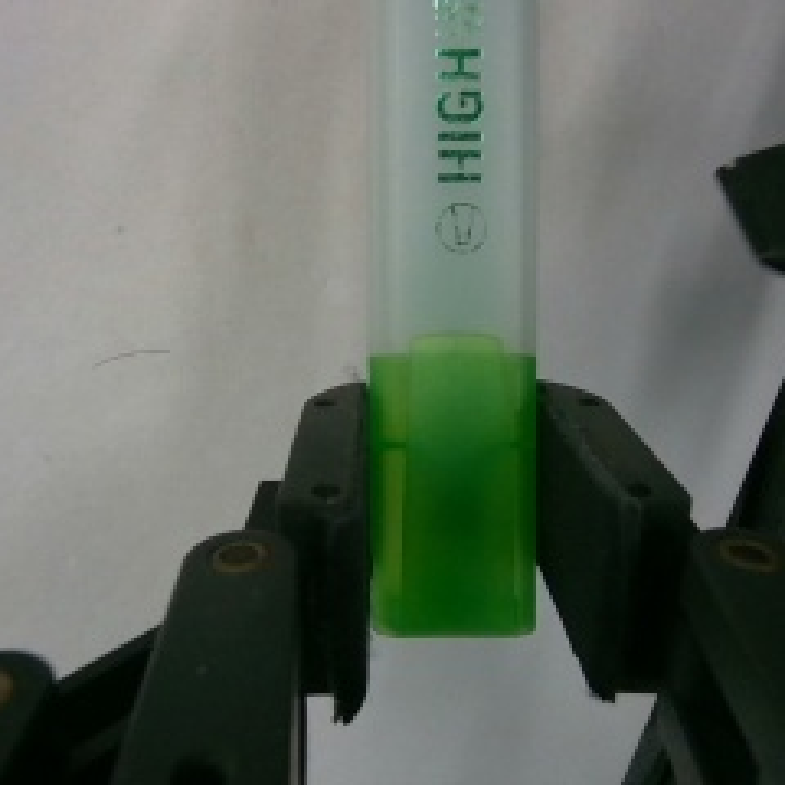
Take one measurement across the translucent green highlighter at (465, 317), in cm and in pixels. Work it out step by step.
Real span ≈ 2.0 cm
Edge pixels: (371, 317), (534, 317)
Span in pixels = 534 − 371 = 163 px
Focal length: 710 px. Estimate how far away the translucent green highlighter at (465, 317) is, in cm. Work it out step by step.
Distance = focal length × real span / span in pixels = 710 × 2.0 / 163 = 8.7 cm
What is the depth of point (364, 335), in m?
0.147
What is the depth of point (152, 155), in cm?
14.2
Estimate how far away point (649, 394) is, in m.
0.157
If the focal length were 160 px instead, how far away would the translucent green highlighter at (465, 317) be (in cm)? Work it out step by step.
Distance = focal length × real span / span in pixels = 160 × 2.0 / 163 = 2.0 cm
